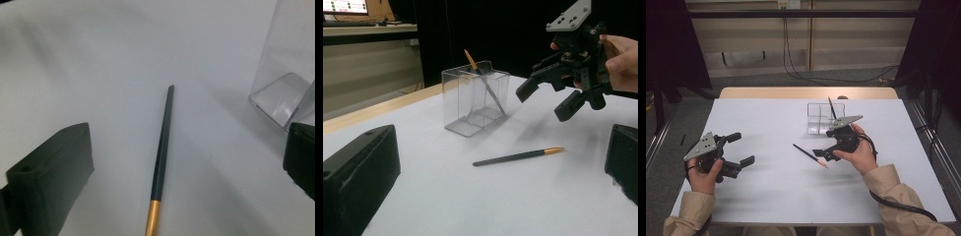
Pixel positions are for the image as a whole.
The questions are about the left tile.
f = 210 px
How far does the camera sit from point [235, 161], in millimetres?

156

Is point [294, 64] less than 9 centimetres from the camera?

no

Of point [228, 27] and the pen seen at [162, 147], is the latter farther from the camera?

no

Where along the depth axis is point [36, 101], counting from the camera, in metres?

0.222

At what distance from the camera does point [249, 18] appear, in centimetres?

25.3

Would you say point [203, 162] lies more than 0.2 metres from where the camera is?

no

